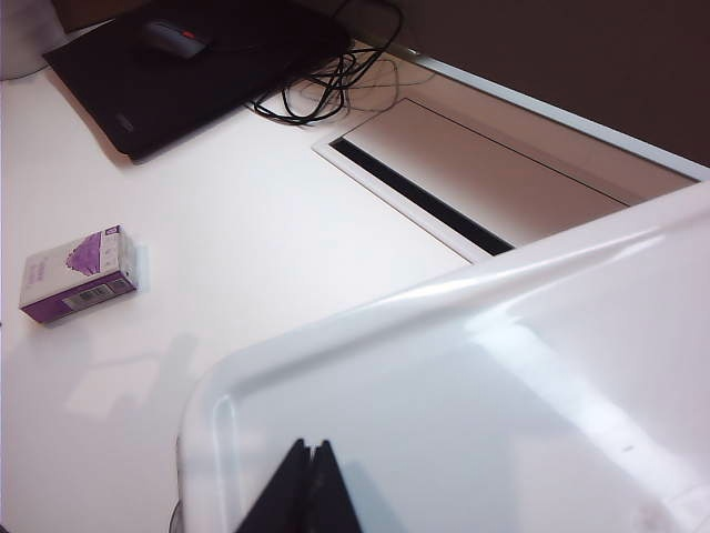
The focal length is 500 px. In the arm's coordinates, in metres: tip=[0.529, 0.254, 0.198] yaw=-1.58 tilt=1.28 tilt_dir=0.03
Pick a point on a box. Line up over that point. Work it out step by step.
Box: at (79, 275)
Spot straight below the gripper: below the image
Offset right in the image ≈ -0.215 m
Offset up in the image ≈ 0.189 m
Image right, in the arm's axes = (cos(yaw), sin(yaw)) = (cos(-1.58), sin(-1.58)) = (-0.009, -1.000)
Image up, in the arm's axes = (-sin(yaw), cos(yaw)) = (1.000, -0.009)
Move = offset right × image right + offset up × image up = -0.215 × (-0.009, -1.000) + 0.189 × (1.000, -0.009) = (0.191, 0.213) m
Target = tip + move = (0.529, 0.254) + (0.191, 0.213) = (0.720, 0.467) m
Distance to move = √(0.191² + 0.213²) = 0.286 m
Lined up already (within 0.02 m)? 0.286 ≥ 0.02, so no
